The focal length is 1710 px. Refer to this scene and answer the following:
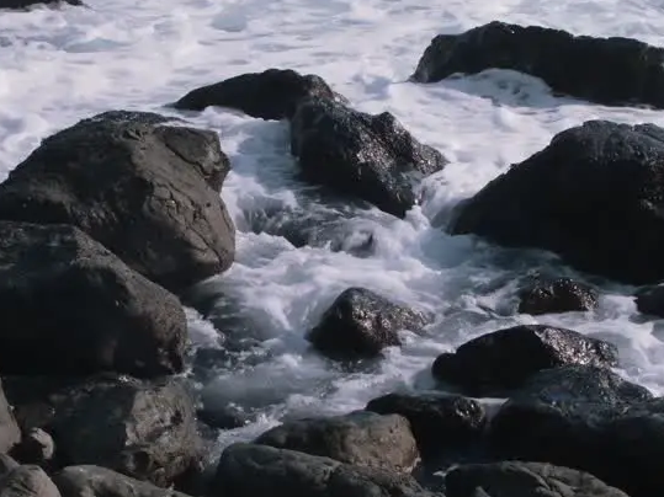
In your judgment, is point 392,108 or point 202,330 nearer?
point 202,330

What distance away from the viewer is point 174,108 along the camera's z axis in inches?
418

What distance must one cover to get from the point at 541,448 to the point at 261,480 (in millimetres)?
1229

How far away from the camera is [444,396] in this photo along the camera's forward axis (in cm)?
696

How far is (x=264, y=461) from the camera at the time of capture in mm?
5976

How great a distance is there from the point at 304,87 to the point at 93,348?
148 inches

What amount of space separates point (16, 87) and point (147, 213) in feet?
10.4

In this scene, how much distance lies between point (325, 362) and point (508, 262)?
4.84 ft

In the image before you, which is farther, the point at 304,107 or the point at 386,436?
the point at 304,107

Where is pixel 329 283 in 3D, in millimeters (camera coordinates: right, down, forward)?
(-13, 169, 8253)

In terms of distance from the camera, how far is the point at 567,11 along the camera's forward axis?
533 inches

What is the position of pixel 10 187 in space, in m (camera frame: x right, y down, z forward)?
(-1.54, -0.29, 8.17)

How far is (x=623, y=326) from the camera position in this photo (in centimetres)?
793

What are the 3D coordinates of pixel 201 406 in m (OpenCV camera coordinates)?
(-0.54, 0.66, 7.07)

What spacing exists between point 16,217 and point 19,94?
2.85 metres

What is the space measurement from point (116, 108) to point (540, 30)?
2.92 meters

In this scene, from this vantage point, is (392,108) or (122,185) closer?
(122,185)

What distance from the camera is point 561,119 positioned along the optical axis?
35.3 ft

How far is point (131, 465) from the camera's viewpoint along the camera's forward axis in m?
6.27

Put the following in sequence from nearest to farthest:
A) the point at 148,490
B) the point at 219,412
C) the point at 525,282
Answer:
the point at 148,490 → the point at 219,412 → the point at 525,282

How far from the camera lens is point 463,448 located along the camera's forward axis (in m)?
6.84

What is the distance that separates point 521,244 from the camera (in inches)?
345

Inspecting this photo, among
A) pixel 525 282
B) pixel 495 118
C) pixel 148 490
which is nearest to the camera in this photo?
pixel 148 490
